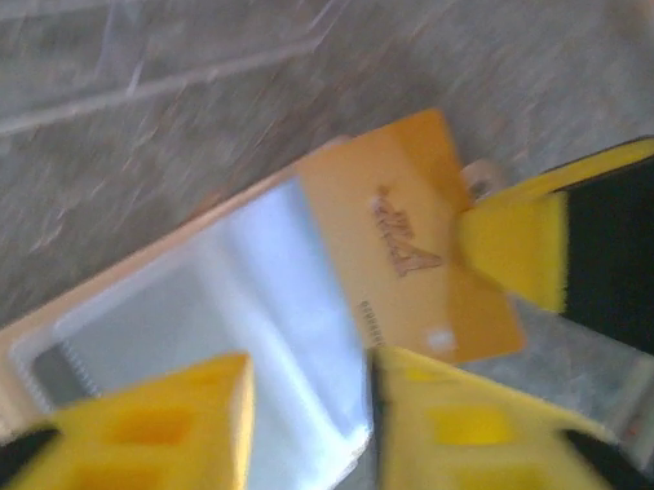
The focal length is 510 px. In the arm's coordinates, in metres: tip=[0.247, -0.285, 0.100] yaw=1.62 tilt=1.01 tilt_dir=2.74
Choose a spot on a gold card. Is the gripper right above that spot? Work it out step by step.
Gold card: at (403, 245)
Going straight down, the gripper lands at: (159, 390)
Error right in the image ≈ 0.065 m
Error up in the image ≈ 0.046 m
Image right, in the arm's axes = (cos(yaw), sin(yaw)) = (cos(1.62), sin(1.62)) = (-0.049, 0.999)
Image up, in the arm's axes = (-sin(yaw), cos(yaw)) = (-0.999, -0.049)
Move = error right × image right + error up × image up = 0.065 × (-0.049, 0.999) + 0.046 × (-0.999, -0.049) = (-0.049, 0.063) m
New position = tip + move = (0.247, -0.285) + (-0.049, 0.063) = (0.198, -0.222) m
Length of the move = √((-0.049)² + 0.063²) = 0.080 m
Lined up (within 0.02 m)? 0.080 ≥ 0.02, so no
